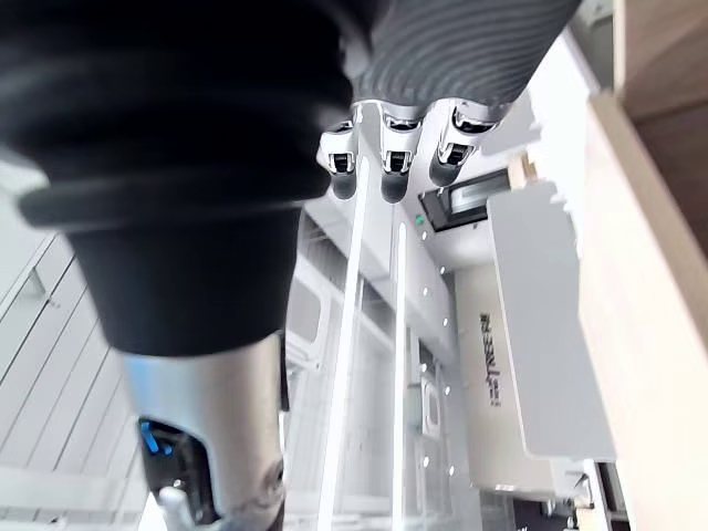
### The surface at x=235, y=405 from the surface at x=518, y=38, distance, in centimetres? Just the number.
12.3

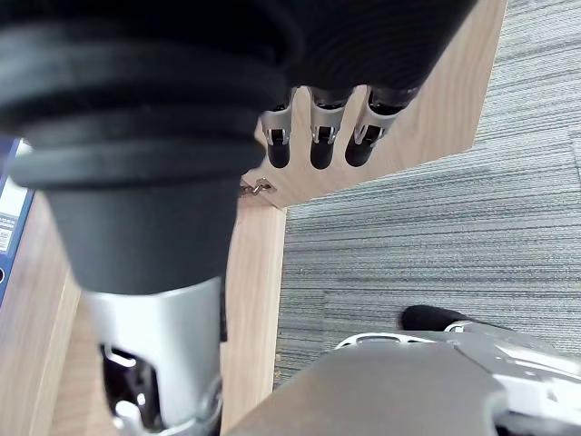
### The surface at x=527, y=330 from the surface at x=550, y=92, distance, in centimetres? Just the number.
47.3

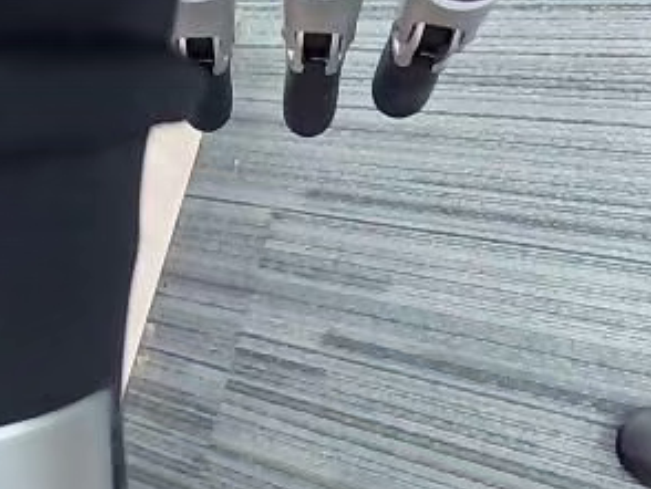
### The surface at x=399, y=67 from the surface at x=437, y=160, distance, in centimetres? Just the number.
50.4

